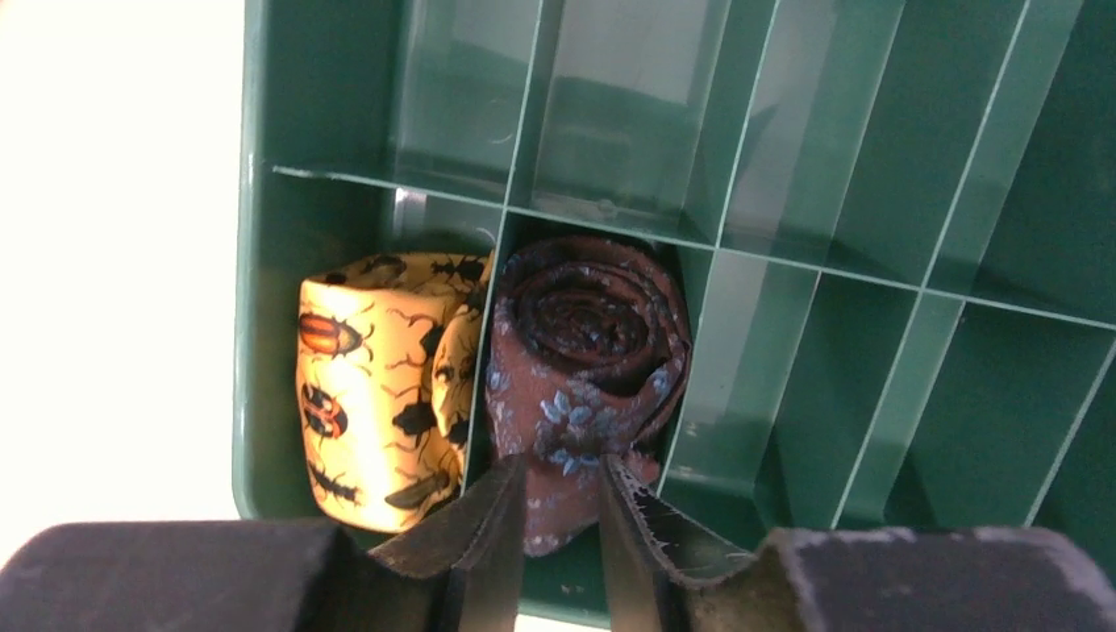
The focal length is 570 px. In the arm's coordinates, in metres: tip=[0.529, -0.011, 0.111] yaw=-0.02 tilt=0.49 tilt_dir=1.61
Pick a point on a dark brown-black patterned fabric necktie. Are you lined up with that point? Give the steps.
Dark brown-black patterned fabric necktie: pixel (591, 325)
Where the gripper would land: (560, 442)
Gap right in the image ≈ 0.008 m
Gap up in the image ≈ 0.029 m
Image right, in the arm's axes = (cos(yaw), sin(yaw)) = (cos(-0.02), sin(-0.02)) = (1.000, -0.020)
Image up, in the arm's axes = (-sin(yaw), cos(yaw)) = (0.020, 1.000)
Move = gap right × image right + gap up × image up = 0.008 × (1.000, -0.020) + 0.029 × (0.020, 1.000) = (0.009, 0.029) m
Target = tip + move = (0.529, -0.011) + (0.009, 0.029) = (0.538, 0.018) m
Distance to move = √(0.009² + 0.029²) = 0.030 m
Lined up (within 0.02 m)? 0.030 ≥ 0.02, so no
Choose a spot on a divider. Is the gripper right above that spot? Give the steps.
Divider: pixel (1020, 365)
Where the gripper would land: (560, 442)
Gap right in the image ≈ 0.157 m
Gap up in the image ≈ 0.010 m
Image right, in the arm's axes = (cos(yaw), sin(yaw)) = (cos(-0.02), sin(-0.02)) = (1.000, -0.020)
Image up, in the arm's axes = (-sin(yaw), cos(yaw)) = (0.020, 1.000)
Move = gap right × image right + gap up × image up = 0.157 × (1.000, -0.020) + 0.010 × (0.020, 1.000) = (0.157, 0.007) m
Target = tip + move = (0.529, -0.011) + (0.157, 0.007) = (0.686, -0.004) m
Distance to move = √(0.157² + 0.007²) = 0.157 m
Lined up (within 0.02 m)? 0.157 ≥ 0.02, so no
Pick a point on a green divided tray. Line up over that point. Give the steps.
Green divided tray: pixel (850, 150)
Where the gripper would land: (560, 442)
Gap right in the image ≈ 0.106 m
Gap up in the image ≈ 0.082 m
Image right, in the arm's axes = (cos(yaw), sin(yaw)) = (cos(-0.02), sin(-0.02)) = (1.000, -0.020)
Image up, in the arm's axes = (-sin(yaw), cos(yaw)) = (0.020, 1.000)
Move = gap right × image right + gap up × image up = 0.106 × (1.000, -0.020) + 0.082 × (0.020, 1.000) = (0.108, 0.080) m
Target = tip + move = (0.529, -0.011) + (0.108, 0.080) = (0.637, 0.069) m
Distance to move = √(0.108² + 0.080²) = 0.134 m
Lined up to begin with (within 0.02 m)? 0.134 ≥ 0.02, so no
